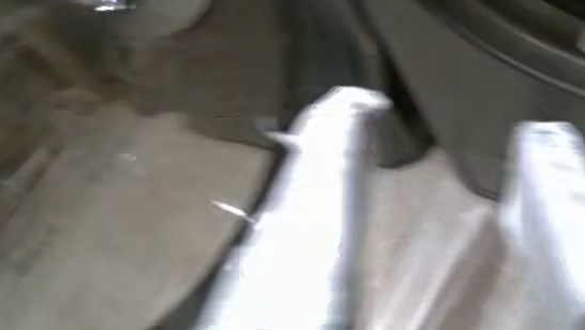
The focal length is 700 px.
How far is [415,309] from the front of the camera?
914 millimetres

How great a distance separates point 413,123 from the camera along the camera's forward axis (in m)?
0.961

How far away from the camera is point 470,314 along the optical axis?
872 mm

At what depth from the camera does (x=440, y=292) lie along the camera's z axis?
2.988 ft

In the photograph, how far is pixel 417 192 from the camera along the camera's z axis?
1012 millimetres
